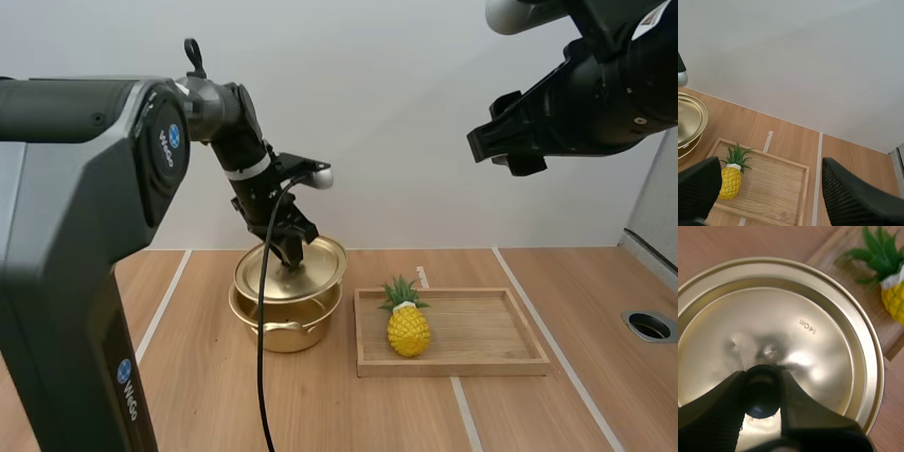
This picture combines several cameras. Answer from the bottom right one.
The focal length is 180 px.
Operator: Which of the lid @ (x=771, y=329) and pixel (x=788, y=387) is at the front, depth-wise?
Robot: pixel (x=788, y=387)
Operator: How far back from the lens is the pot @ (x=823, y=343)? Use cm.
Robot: 14.4
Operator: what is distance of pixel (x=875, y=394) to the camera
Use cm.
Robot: 13.7
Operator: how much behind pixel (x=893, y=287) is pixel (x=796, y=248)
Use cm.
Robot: 2.9
